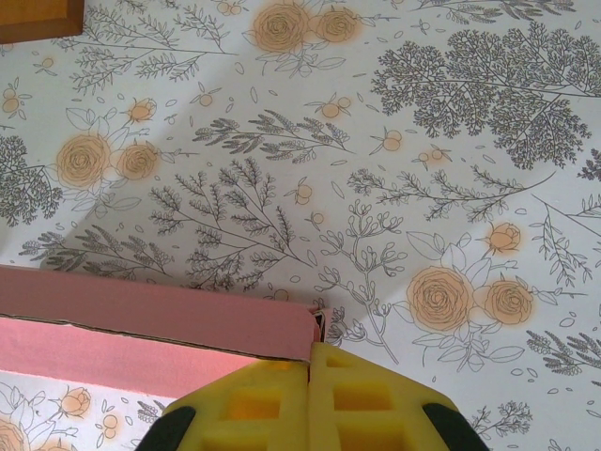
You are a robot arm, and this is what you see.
Q: Given the paper box seen at (160, 340), is the wooden stand seen at (25, 19) left or right of it in the image?
A: Left.
Q: Hey, if I want the gripper to keep clear of the wooden stand seen at (25, 19), should it head down or up in the picture?
A: Down.
Q: Is the paper box seen at (160, 340) at a smaller or larger distance from the camera than the wooden stand seen at (25, 19)? Say closer or farther.
A: Closer.
Q: The paper box seen at (160, 340) won't move. To reach it, does the wooden stand seen at (25, 19) go up or down in the image?
A: Down.
